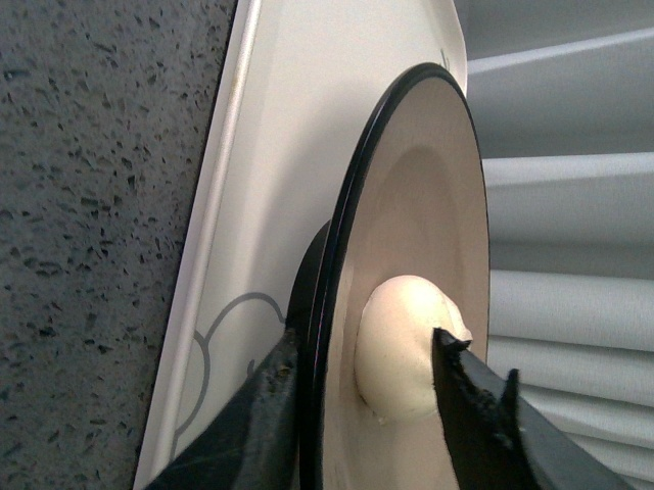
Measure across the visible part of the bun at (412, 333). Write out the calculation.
Real size ≈ 5.4 cm
Edge pixels: (373, 412), (436, 287)
Size in pixels = sqrt((436 - 373)^2 + (412 - 287)^2) = 140 px
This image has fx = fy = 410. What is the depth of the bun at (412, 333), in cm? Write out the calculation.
Depth = focal length * real size / size in pixels = 410 * 5.4 / 140 = 15.8 cm
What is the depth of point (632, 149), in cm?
35.6
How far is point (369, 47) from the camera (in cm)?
22.3
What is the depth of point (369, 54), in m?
0.223
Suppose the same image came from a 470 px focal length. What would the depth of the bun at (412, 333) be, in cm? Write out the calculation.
Depth = focal length * real size / size in pixels = 470 * 5.4 / 140 = 18.1 cm
